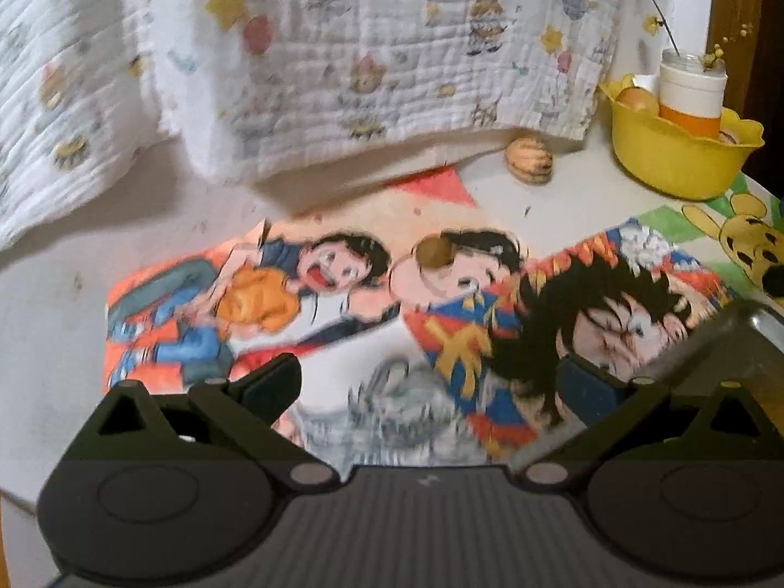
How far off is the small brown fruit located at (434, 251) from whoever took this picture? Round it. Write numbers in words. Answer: thirteen inches
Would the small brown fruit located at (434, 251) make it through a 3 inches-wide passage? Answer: yep
